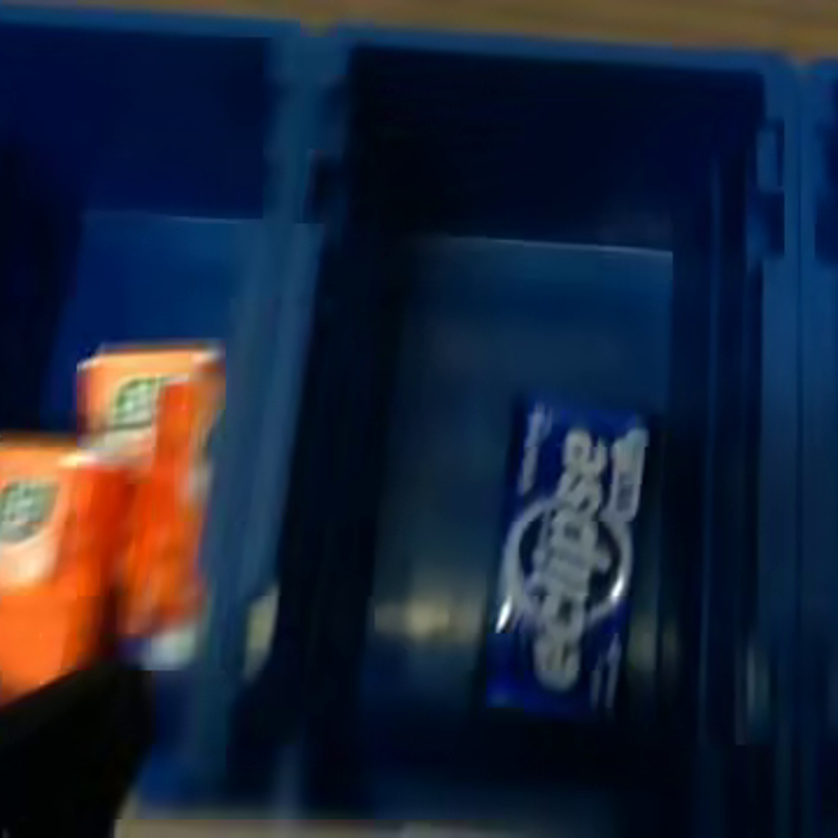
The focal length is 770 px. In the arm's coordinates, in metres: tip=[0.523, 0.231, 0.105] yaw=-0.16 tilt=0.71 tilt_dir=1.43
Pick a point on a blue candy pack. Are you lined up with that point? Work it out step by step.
Blue candy pack: at (571, 552)
Where the gripper would land, going straight down: (527, 631)
Offset right in the image ≈ 0.011 m
Offset up in the image ≈ 0.019 m
Image right, in the arm's axes = (cos(yaw), sin(yaw)) = (cos(-0.16), sin(-0.16)) = (0.987, -0.159)
Image up, in the arm's axes = (-sin(yaw), cos(yaw)) = (0.159, 0.987)
Move = offset right · image right + offset up · image up = 0.011 · (0.987, -0.159) + 0.019 · (0.159, 0.987) = (0.014, 0.017) m
Target = tip + move = (0.523, 0.231) + (0.014, 0.017) = (0.537, 0.248) m
Distance to move = √(0.014² + 0.017²) = 0.022 m
Lined up (within 0.02 m)? 0.022 ≥ 0.02, so no
